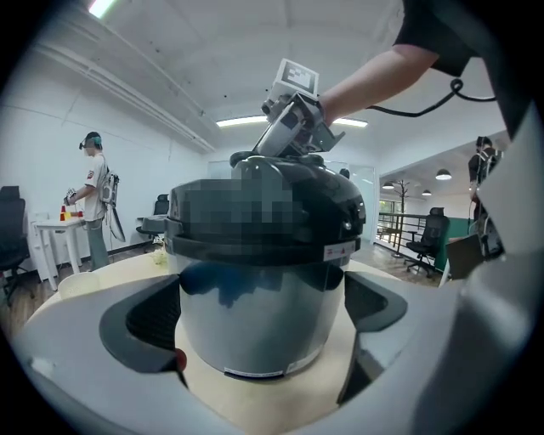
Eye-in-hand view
farther object (the surface at column 228, row 100 | the surface at column 356, row 128) = the surface at column 356, row 128
distance camera to the surface at column 372, row 240 = 350 cm
the surface at column 178, row 166 vs the surface at column 166, row 153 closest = the surface at column 166, row 153
point-to-point distance the surface at column 371, row 234–the surface at column 372, row 240 = 21 cm
the surface at column 371, row 234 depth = 358 cm
lens-to-surface at column 367, row 251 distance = 285 cm
